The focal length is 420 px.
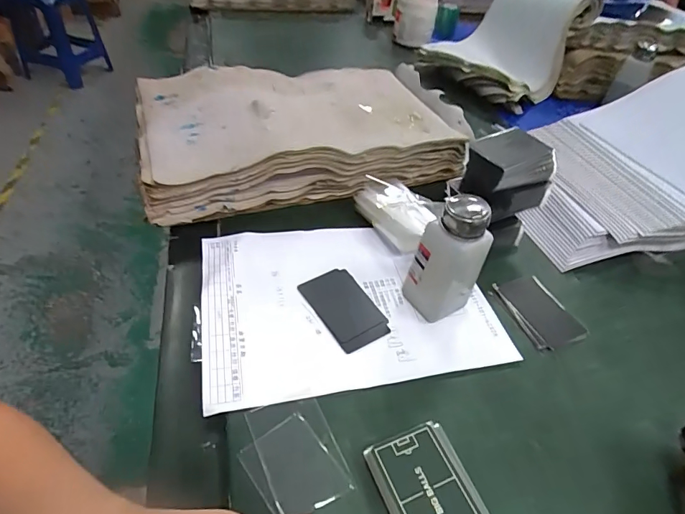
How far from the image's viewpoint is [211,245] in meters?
0.466

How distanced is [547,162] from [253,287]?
35.2cm

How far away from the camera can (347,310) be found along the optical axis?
0.425m

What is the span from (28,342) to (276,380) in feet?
3.924

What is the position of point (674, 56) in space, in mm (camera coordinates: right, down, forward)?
(746, -451, 947)

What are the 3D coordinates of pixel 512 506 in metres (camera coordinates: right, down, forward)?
(0.129, 0.189, 0.319)

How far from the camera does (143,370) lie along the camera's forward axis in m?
1.203

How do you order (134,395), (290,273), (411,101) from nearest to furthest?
(290,273)
(411,101)
(134,395)

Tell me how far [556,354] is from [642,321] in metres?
0.130

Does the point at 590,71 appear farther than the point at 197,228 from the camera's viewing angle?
Yes

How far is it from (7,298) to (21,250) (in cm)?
25.3

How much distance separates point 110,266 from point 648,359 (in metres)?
1.472

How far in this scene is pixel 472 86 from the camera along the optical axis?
0.853m

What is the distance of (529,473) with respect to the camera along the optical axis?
1.104ft

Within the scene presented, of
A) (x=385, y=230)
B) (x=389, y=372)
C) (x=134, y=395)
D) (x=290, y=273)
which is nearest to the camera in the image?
(x=389, y=372)

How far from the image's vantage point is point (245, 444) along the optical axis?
0.326 meters

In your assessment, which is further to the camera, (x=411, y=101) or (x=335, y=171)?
(x=411, y=101)

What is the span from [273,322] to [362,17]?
1212 mm

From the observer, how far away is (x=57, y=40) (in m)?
2.272

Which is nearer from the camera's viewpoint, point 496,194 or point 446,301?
point 446,301

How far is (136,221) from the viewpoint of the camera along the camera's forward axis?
5.448ft

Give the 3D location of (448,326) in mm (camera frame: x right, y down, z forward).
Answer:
(108, 71, 429)

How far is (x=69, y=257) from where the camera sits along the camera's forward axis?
1458 millimetres
